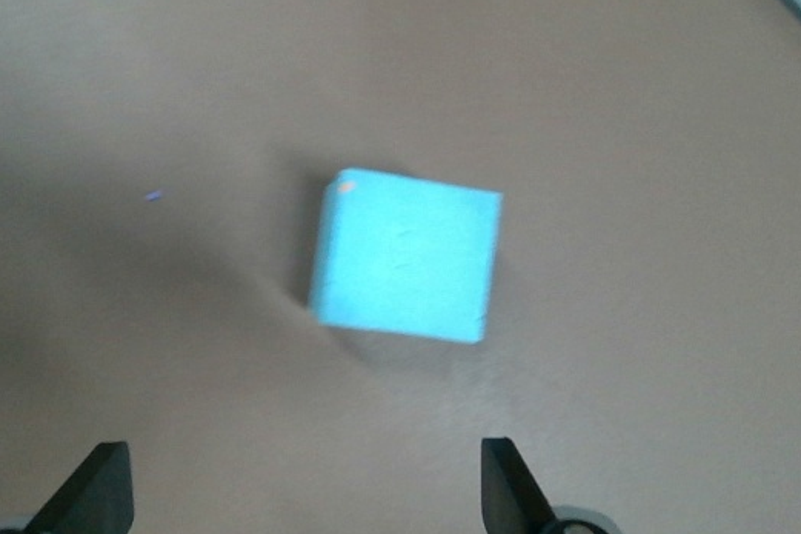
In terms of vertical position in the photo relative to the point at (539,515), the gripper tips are further up.
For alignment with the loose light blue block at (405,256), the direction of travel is right.
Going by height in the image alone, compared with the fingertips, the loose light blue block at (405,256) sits higher.
